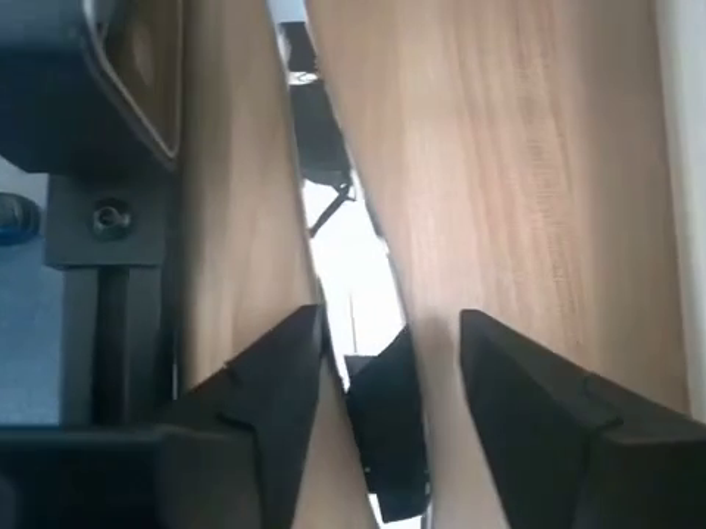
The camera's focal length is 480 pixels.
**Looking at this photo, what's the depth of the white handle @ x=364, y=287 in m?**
0.113 m

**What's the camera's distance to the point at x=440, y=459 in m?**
0.111 m

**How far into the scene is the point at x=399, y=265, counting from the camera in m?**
0.116 m

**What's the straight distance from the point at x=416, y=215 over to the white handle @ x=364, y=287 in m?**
0.022 m

